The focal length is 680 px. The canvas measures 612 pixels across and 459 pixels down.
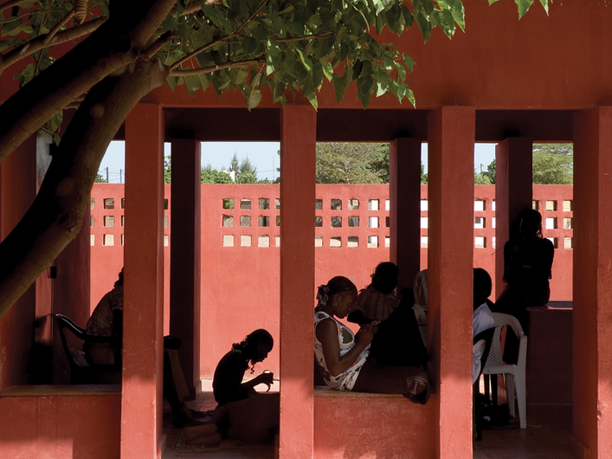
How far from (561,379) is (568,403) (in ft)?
0.71

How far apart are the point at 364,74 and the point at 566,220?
12173mm

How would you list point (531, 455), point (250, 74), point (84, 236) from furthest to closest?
point (84, 236)
point (531, 455)
point (250, 74)

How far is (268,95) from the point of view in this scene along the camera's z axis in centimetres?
439

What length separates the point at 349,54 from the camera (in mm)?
2894

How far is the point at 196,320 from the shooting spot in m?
7.11

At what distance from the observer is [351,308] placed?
4953mm

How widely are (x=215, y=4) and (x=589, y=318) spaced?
3.09 m

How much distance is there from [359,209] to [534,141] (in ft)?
9.87

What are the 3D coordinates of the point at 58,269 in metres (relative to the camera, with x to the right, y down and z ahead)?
(-2.09, 0.34, 5.75)

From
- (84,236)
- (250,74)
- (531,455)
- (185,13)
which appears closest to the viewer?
(185,13)

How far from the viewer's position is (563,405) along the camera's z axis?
5.93 meters

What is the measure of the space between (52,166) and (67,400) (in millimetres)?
2757

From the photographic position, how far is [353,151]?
30.0 m

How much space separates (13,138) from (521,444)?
4.30 metres

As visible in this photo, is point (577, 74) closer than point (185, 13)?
No

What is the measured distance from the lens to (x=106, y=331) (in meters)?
5.17

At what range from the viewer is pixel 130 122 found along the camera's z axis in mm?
4365

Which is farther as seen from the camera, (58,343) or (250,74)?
(58,343)

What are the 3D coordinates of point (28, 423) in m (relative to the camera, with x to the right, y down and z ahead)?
(-1.75, 1.22, 4.31)

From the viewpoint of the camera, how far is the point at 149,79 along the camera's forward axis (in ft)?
7.43

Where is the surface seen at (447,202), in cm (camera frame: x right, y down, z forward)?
(91, -18, 443)

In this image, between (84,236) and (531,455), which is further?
(84,236)
